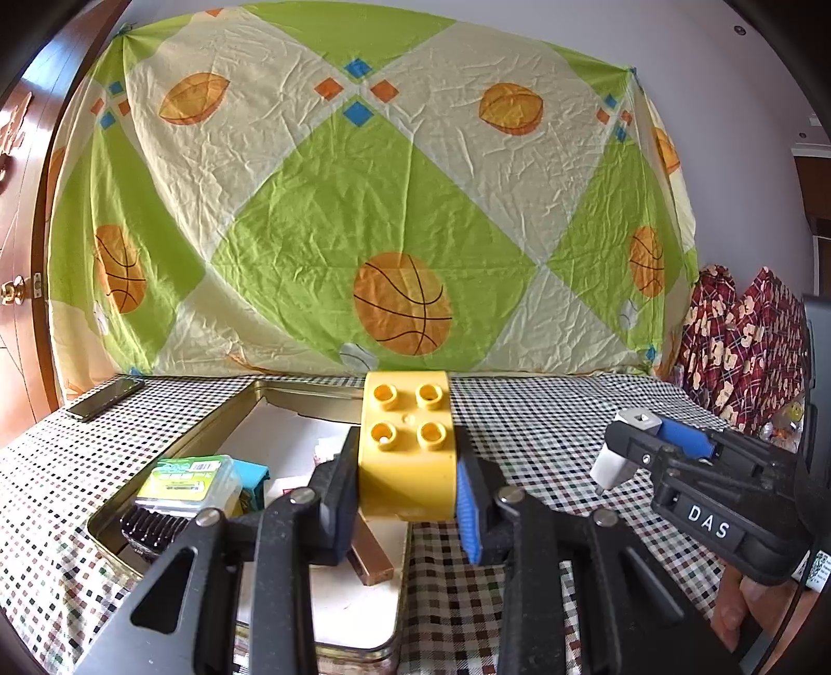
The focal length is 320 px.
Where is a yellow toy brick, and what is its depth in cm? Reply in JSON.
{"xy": [408, 447], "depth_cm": 9.9}
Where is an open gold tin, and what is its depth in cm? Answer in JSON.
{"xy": [218, 421], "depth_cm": 27.7}
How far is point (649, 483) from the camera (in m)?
0.246
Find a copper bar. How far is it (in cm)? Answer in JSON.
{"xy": [372, 553], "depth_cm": 16.0}
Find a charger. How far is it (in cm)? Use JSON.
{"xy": [610, 470], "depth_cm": 15.4}
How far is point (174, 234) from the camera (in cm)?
39.4
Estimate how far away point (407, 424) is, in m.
0.105
